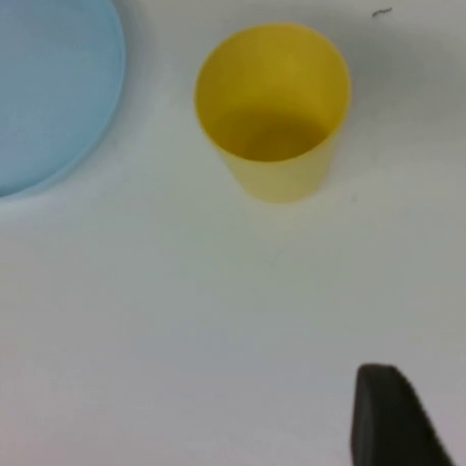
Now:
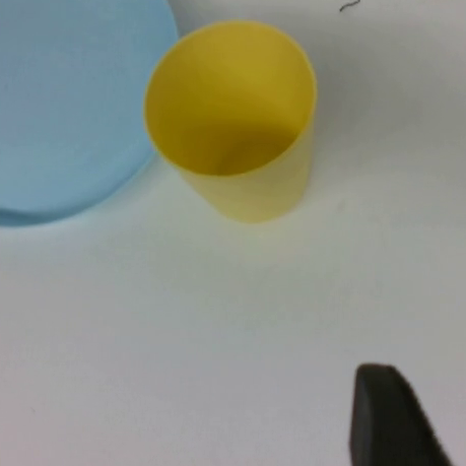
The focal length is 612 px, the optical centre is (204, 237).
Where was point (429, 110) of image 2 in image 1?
[445, 118]
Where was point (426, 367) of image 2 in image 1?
[414, 346]
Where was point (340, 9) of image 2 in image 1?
[372, 15]
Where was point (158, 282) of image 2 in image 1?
[183, 248]
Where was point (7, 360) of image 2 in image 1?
[41, 303]
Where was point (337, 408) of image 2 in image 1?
[332, 373]
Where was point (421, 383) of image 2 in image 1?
[408, 359]
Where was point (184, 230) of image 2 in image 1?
[210, 204]
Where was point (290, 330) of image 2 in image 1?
[298, 302]
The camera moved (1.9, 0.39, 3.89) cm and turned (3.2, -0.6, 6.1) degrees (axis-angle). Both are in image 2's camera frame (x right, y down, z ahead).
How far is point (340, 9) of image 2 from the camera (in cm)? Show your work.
Same point in image 1: (372, 15)
Lens distortion: small
With the camera's turn undone = (372, 15) rotated by (-3.2, 0.6, -6.1) degrees = (353, 36)
Disparity in y = 36 - 9 = 27 px
Pixels from centre = 36 - 237 = -201 px
Depth = (focal length * move down - pixels from centre * move ahead) / disparity = (612 * 0.39 - (-201) * 3.89) / 27 = (238.68 - (-781.89)) / 27 = 1020.57 / 27 = 37.8 cm
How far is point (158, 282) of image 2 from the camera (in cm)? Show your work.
Same point in image 1: (183, 248)
Lens distortion: small
With the camera's turn undone = (183, 248) rotated by (-3.2, 0.6, -6.1) degrees = (192, 284)
Disparity in x = 192 - 158 = 34 px
Pixels from centre = 192 - 204 = -12 px
Depth = (focal length * move right - pixels from centre * move ahead) / disparity = (612 * 1.9 - (-12) * 3.89) / 34 = (1162.8 - (-46.68)) / 34 = 1209.48 / 34 = 35.6 cm
